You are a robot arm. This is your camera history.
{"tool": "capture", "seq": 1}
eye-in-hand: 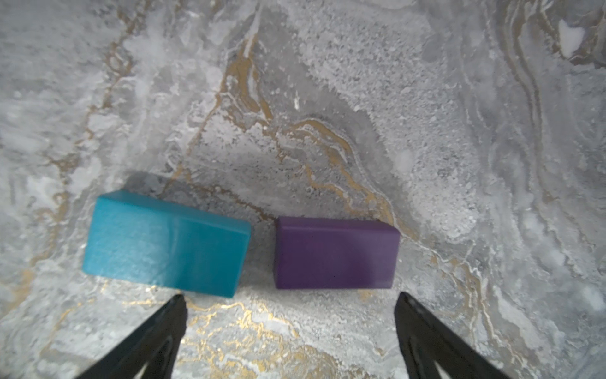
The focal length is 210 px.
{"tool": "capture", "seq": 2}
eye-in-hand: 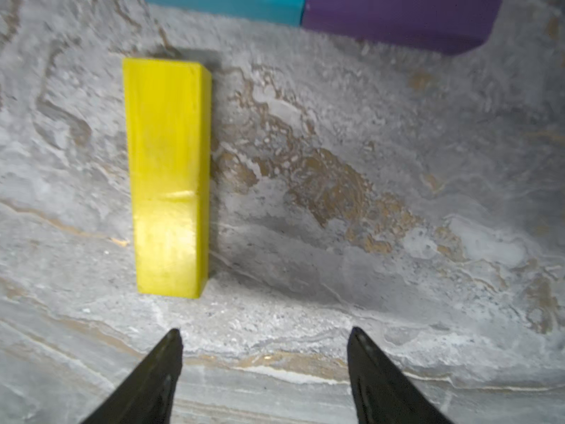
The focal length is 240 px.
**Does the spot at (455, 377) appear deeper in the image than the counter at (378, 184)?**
Yes

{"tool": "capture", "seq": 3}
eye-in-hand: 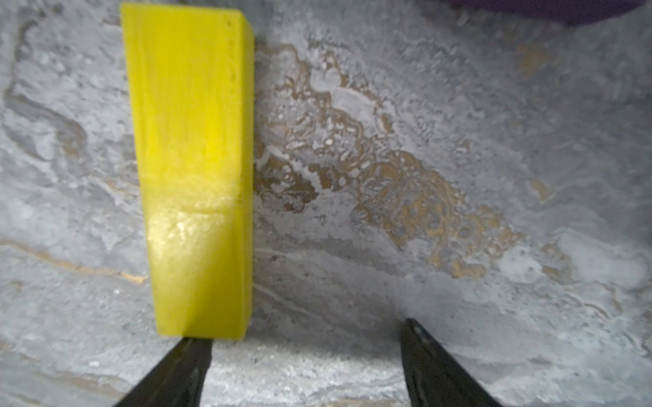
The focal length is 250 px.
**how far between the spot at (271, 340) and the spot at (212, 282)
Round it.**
Approximately 4 cm

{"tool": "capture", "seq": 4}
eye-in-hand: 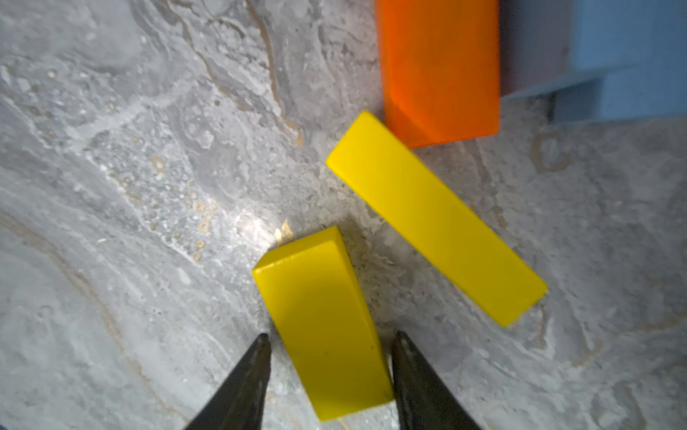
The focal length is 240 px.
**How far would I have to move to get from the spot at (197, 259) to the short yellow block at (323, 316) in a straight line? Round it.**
Approximately 5 cm

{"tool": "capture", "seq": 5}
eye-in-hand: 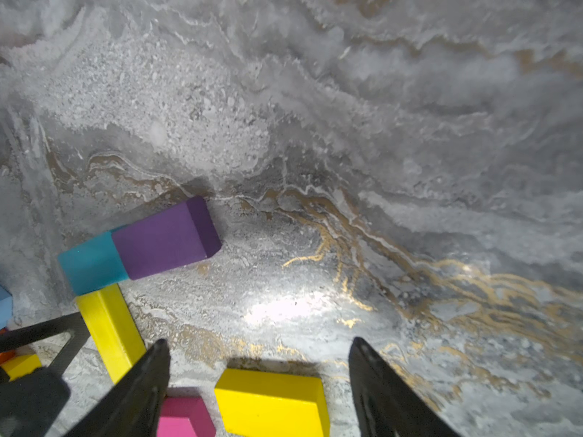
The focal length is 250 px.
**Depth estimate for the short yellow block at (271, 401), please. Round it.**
Approximately 13 cm

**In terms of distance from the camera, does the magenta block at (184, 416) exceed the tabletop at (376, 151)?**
Yes

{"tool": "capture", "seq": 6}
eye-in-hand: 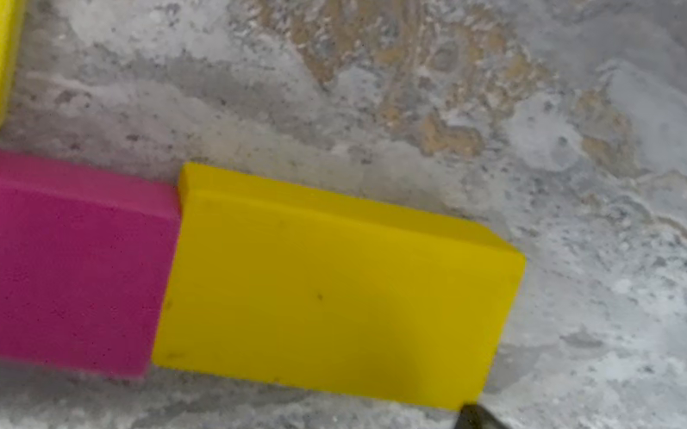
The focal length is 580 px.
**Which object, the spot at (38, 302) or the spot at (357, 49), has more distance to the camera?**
The spot at (357, 49)

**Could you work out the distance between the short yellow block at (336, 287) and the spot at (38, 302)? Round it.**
Approximately 5 cm

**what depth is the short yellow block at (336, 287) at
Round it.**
Approximately 10 cm

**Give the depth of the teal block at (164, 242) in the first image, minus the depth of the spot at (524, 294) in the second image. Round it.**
-4 cm

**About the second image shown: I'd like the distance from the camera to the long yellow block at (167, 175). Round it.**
Approximately 9 cm

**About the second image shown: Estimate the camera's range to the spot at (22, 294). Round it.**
Approximately 12 cm

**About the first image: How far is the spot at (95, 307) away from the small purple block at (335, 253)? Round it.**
Approximately 12 cm

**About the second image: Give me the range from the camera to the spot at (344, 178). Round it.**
Approximately 11 cm

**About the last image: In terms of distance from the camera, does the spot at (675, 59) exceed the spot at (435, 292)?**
Yes

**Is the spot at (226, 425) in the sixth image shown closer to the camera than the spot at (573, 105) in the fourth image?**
No

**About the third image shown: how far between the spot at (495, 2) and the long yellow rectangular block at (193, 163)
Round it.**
Approximately 9 cm

